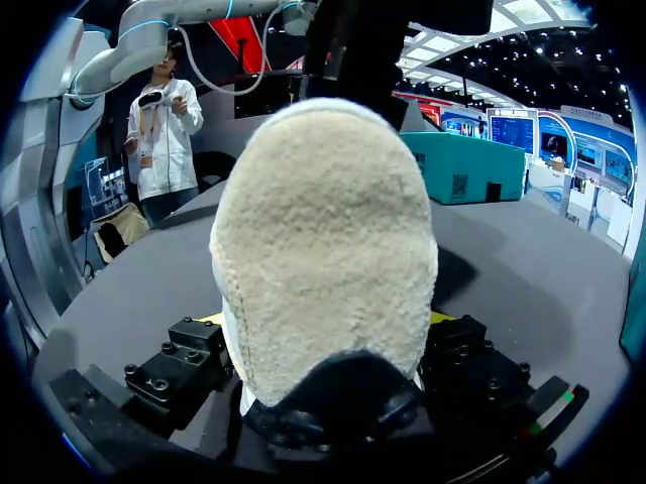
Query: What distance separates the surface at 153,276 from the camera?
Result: Its depth is about 194 mm.
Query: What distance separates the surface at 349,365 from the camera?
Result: Its depth is about 48 mm.
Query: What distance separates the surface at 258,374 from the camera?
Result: Its depth is about 50 mm.
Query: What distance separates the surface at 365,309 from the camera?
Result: Its depth is about 50 mm.
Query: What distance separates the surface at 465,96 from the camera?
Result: Its depth is about 4633 mm.
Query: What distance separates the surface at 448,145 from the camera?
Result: Its depth is about 325 mm.
